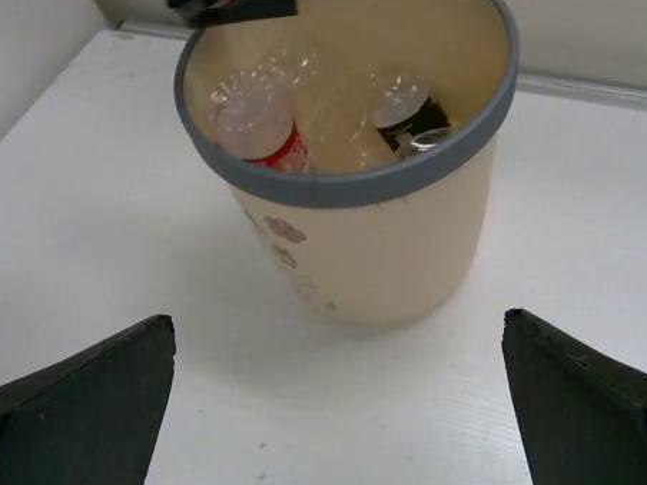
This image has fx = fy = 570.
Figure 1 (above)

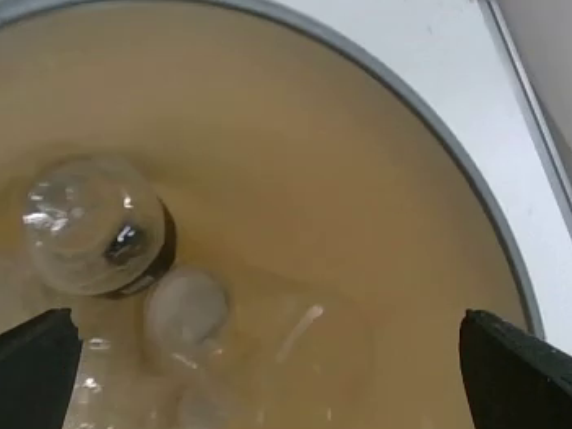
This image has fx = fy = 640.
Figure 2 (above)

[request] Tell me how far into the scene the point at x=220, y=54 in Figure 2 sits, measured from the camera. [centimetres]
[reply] 21.0 cm
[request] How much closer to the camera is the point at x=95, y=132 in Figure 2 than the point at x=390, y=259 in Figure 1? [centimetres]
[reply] 18.1 cm
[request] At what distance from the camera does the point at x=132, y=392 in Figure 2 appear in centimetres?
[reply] 36.5 cm
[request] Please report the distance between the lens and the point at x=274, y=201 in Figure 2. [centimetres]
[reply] 28.2 cm
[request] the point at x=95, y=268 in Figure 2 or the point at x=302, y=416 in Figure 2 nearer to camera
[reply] the point at x=95, y=268 in Figure 2
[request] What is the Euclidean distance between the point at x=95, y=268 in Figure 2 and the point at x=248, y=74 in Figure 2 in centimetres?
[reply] 10.7 cm
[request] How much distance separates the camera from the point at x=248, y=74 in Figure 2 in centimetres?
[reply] 22.0 cm
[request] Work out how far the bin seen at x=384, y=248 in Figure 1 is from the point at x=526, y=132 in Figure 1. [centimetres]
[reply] 33.2 cm
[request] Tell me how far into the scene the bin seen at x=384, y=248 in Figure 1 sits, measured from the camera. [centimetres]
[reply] 39.9 cm
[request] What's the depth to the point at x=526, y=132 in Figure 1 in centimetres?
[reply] 63.8 cm
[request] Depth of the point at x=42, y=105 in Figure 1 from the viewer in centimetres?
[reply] 82.0 cm
